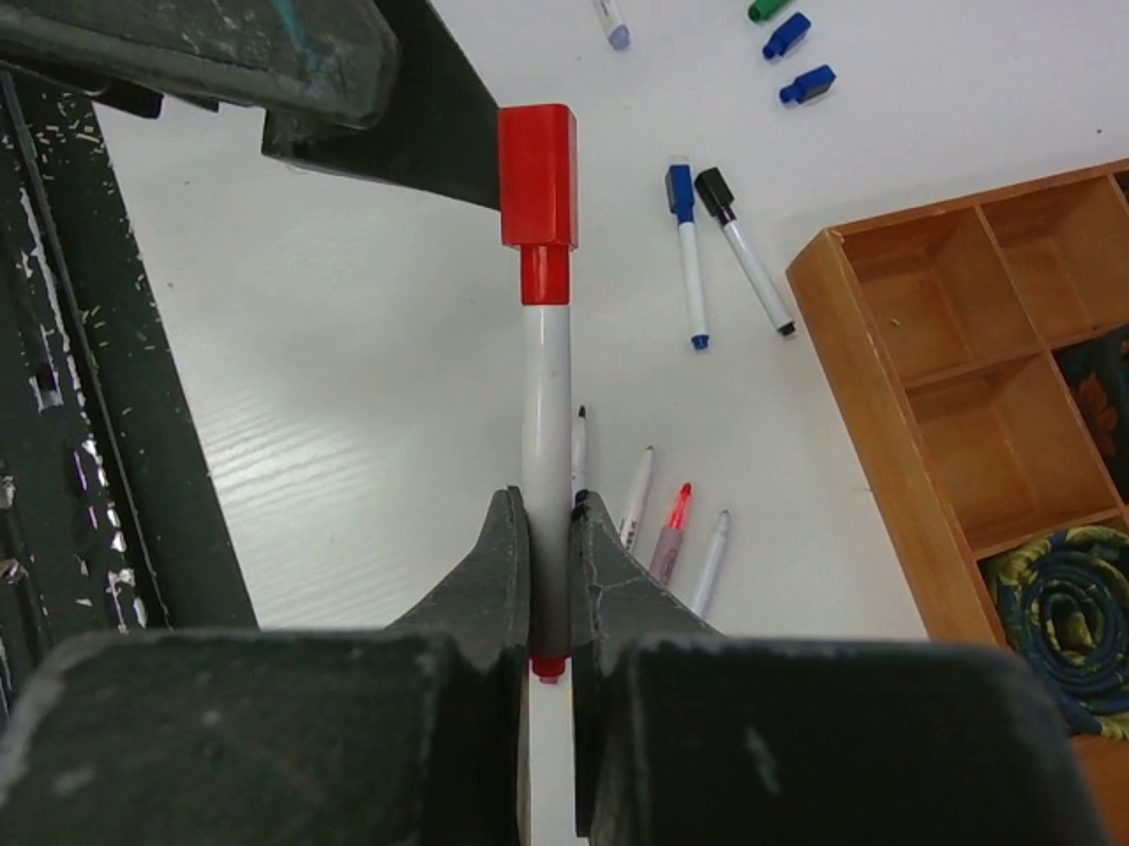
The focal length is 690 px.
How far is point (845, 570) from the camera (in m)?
0.349
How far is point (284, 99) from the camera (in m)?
0.093
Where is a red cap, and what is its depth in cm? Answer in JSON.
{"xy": [535, 133], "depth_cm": 11.6}
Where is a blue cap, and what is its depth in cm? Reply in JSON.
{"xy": [680, 180], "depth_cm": 38.2}
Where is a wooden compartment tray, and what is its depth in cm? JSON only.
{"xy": [942, 307], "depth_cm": 38.9}
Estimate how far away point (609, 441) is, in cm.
35.3
